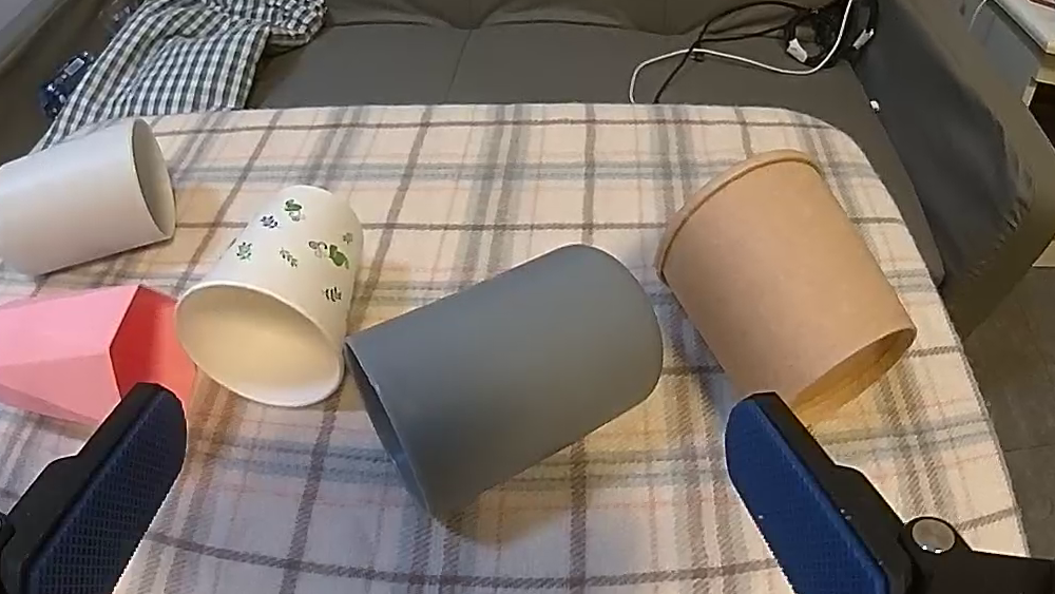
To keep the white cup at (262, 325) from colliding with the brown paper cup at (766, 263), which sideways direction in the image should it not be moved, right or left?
right

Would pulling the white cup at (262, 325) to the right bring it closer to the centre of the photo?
yes

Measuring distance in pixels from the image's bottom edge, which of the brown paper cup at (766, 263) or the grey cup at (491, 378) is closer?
the grey cup

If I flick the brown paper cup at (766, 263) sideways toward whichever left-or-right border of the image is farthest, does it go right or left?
left

